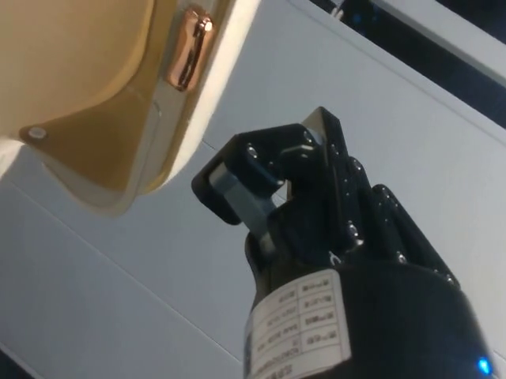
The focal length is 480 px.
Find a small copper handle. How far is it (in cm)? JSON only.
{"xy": [195, 31], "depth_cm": 26.3}
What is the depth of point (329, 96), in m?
1.267
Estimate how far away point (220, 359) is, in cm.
133.1
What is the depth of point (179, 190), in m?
1.329
